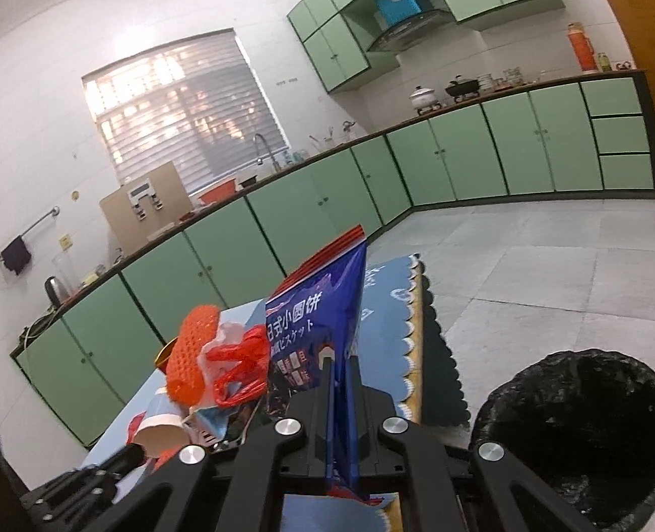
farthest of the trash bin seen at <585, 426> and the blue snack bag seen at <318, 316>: The trash bin.
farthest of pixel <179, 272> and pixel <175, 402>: Pixel <179, 272>.
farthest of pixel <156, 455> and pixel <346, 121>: Pixel <346, 121>.
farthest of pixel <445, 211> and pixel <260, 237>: Pixel <445, 211>.
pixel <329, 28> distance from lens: 230 centimetres.
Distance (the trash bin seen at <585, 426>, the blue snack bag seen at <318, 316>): 57 centimetres.
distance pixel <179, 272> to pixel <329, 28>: 252 centimetres.
